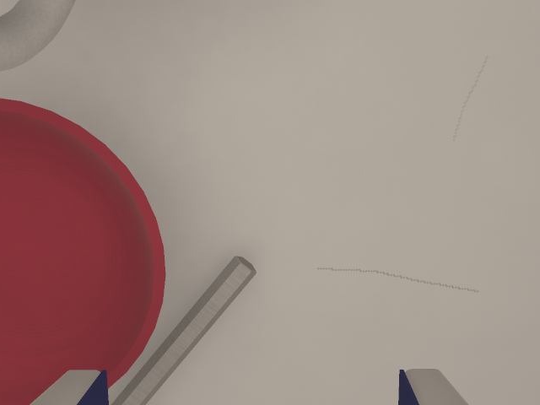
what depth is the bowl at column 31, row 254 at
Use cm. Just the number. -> 14.7
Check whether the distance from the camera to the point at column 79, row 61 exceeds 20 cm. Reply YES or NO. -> NO
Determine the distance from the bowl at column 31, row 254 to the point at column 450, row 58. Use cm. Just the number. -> 13.5
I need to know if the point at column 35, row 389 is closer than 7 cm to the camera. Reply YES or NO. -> NO
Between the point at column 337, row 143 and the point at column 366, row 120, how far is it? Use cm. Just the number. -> 1.1
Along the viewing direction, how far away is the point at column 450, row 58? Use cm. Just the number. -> 14.2
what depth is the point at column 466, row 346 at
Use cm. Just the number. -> 15.7
